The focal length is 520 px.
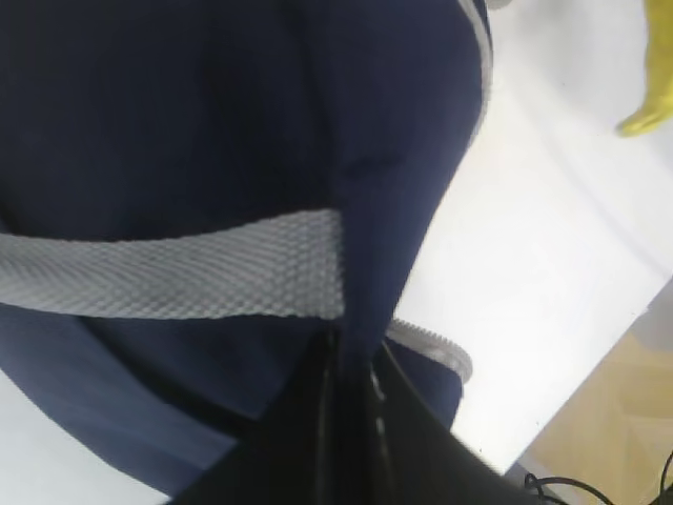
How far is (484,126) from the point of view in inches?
13.97

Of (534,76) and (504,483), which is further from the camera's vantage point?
(534,76)

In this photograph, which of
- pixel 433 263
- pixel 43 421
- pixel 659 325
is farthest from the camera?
pixel 659 325

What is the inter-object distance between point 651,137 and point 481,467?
1.400 feet

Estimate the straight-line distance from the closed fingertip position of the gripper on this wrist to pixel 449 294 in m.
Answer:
0.23

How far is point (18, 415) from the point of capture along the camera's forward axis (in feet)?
0.79

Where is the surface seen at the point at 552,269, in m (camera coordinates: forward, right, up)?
(0.367, 0.153, -0.024)

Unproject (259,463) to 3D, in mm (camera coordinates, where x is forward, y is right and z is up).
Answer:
(70, -10, -30)

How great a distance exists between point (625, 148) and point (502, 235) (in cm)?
13.6

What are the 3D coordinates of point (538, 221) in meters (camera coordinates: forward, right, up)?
(0.366, 0.143, 0.010)

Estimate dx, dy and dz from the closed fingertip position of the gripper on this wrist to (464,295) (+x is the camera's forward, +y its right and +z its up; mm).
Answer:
(219, 82, -7)

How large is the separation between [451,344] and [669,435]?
4.217ft

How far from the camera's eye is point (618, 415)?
4.048 feet

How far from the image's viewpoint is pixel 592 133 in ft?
1.28

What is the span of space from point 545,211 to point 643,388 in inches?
45.18

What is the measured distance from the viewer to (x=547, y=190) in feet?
1.22

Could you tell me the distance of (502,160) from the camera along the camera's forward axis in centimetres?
35.8

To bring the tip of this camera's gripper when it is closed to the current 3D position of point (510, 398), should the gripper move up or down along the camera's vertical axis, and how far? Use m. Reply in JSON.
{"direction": "down", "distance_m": 0.076}

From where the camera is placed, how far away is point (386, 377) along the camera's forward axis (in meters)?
0.10

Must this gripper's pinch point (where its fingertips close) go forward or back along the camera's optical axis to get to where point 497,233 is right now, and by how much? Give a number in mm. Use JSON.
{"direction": "forward", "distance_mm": 232}

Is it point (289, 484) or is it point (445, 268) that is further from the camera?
point (445, 268)

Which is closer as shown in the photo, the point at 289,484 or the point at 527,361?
the point at 289,484

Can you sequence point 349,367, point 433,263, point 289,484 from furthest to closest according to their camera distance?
point 433,263
point 349,367
point 289,484

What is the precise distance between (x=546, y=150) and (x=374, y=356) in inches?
12.47

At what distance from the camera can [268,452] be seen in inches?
2.86

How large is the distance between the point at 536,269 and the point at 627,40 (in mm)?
205

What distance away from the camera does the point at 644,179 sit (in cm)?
40.6
